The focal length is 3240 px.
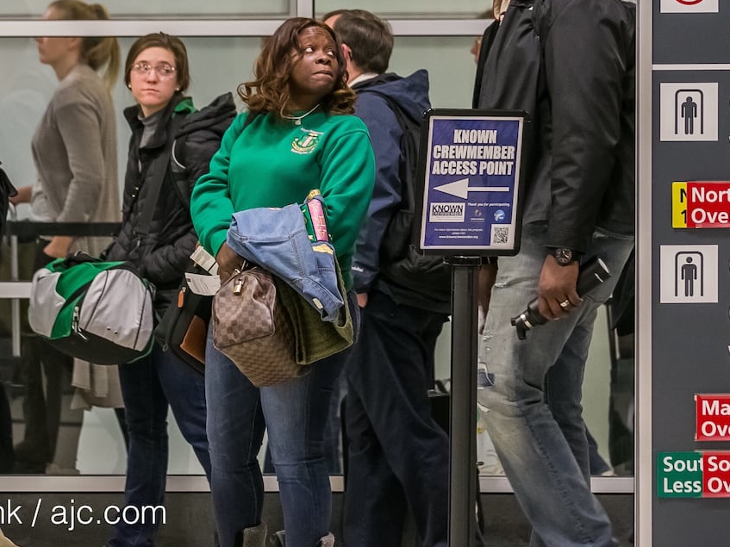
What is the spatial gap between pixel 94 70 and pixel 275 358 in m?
4.77

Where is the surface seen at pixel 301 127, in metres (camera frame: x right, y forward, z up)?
(-0.20, 9.92, 0.45)

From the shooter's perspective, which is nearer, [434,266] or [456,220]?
[456,220]

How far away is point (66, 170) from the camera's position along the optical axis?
14.0 metres

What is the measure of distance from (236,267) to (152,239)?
243 cm

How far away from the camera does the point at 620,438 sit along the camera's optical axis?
13954 millimetres

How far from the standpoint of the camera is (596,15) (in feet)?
30.5

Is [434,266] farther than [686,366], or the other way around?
[434,266]

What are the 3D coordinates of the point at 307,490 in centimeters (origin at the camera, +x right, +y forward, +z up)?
(-18, 995, -67)

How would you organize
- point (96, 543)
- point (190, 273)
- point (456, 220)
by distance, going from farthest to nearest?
point (96, 543) > point (190, 273) > point (456, 220)

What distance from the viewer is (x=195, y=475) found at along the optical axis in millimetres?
13867

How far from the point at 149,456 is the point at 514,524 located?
1.64 metres

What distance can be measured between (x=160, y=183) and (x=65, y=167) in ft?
6.18

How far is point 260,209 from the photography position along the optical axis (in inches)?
379

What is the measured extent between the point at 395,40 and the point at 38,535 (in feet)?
8.62

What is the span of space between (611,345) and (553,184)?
491cm

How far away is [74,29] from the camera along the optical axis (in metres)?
14.1

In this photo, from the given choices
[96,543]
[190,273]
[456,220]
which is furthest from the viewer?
[96,543]

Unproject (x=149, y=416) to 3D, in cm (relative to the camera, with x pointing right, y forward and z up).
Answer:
(-85, 1276, -56)

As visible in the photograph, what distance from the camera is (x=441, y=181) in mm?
8494

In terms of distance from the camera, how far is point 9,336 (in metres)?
14.1

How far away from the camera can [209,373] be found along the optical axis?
10083 mm

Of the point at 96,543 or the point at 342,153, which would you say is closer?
the point at 342,153
